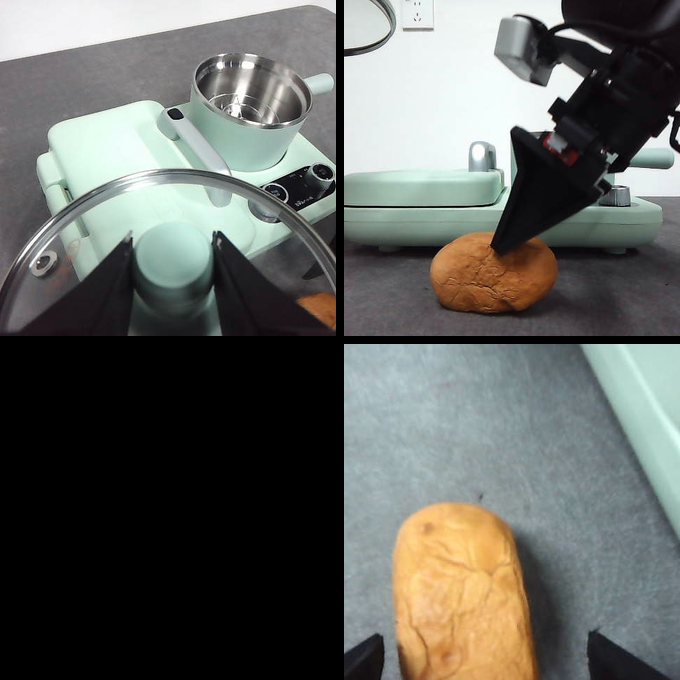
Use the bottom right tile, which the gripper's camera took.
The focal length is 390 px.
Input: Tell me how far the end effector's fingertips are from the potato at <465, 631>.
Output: 0.009 metres
